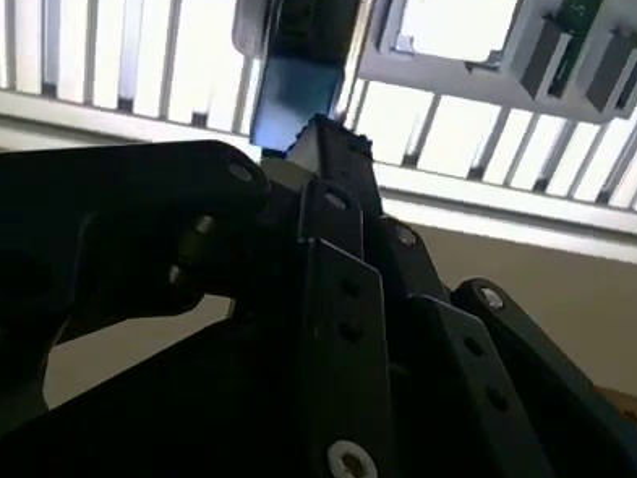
Which is closer to where the photo was taken from, the spot at pixel x=582, y=232 or the spot at pixel x=545, y=96?

The spot at pixel x=545, y=96.

Find the depth of the spot at pixel x=537, y=146. Use inches.

Approx. 13.8 inches.

the spot at pixel x=273, y=51 further from lens than the spot at pixel x=47, y=36
True or false?

False.

